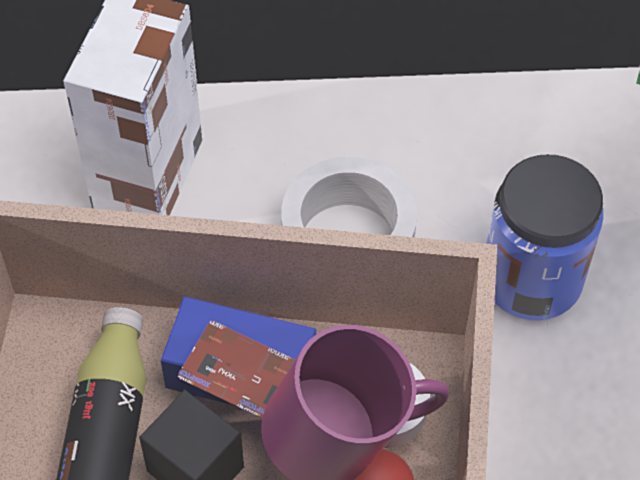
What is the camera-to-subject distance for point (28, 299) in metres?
1.223

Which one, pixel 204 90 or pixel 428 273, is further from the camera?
pixel 204 90

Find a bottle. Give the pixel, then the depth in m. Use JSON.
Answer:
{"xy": [106, 403], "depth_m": 1.121}

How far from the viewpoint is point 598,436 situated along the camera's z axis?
3.832 feet

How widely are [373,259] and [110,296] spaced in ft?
0.730

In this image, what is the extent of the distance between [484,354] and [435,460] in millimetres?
123

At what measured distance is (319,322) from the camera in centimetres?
121.4

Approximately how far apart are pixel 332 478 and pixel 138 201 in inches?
11.91

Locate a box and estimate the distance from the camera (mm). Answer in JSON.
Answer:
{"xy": [136, 105], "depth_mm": 1114}

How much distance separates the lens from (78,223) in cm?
112.5

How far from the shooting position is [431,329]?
3.959ft

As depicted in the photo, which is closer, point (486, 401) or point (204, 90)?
point (486, 401)

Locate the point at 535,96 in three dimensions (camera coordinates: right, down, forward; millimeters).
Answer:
(185, -123, 1333)

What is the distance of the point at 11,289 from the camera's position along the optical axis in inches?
47.82

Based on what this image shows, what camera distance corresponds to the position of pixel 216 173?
129.0 cm

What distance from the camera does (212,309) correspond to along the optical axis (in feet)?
3.819

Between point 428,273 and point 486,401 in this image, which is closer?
point 486,401

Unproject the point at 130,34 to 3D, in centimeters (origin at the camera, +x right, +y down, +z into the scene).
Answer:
(-13.9, -15.0, 113.9)

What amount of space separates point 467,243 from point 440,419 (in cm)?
14.5
